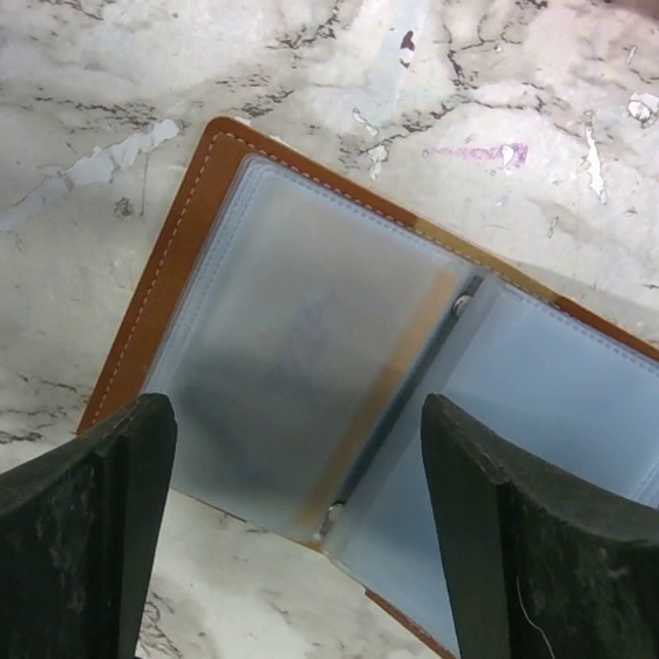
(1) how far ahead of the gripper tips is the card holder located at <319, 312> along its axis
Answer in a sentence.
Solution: In the gripper's forward direction, the gap from the tips to the card holder located at <319, 312> measures 0.9 inches.
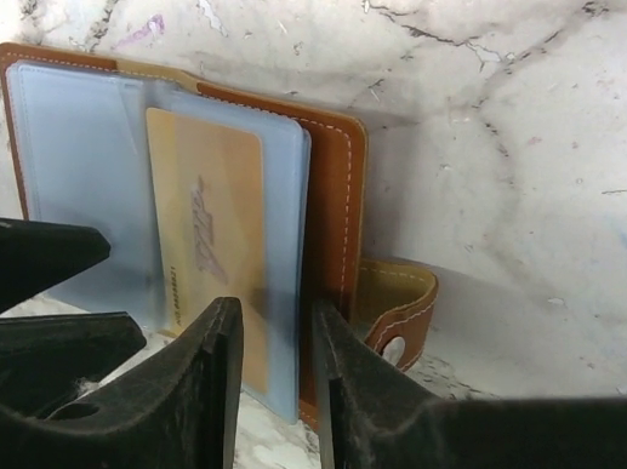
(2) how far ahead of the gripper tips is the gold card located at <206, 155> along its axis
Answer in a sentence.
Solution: In the gripper's forward direction, the gap from the tips to the gold card located at <206, 155> measures 1.3 inches.
